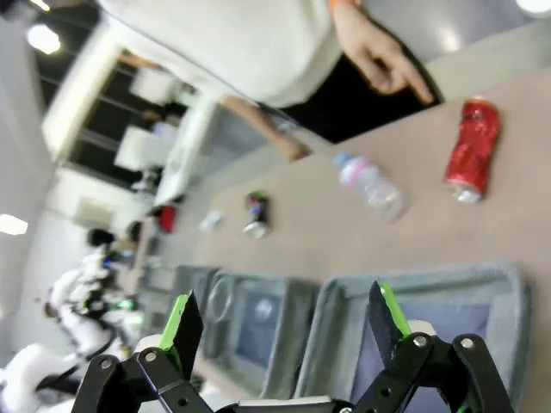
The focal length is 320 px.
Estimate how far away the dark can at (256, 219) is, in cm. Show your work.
Physical span ≈ 11.9 cm
Endpoints: (256, 191), (256, 238)
Span in the image = 238 - 191 = 47 px
Distance from the camera = focal length × physical span / span in the image = 320 × 11.9 / 47 = 81.0 cm
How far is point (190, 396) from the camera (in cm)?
7.7
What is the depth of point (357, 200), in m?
0.542
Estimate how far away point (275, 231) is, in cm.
74.0
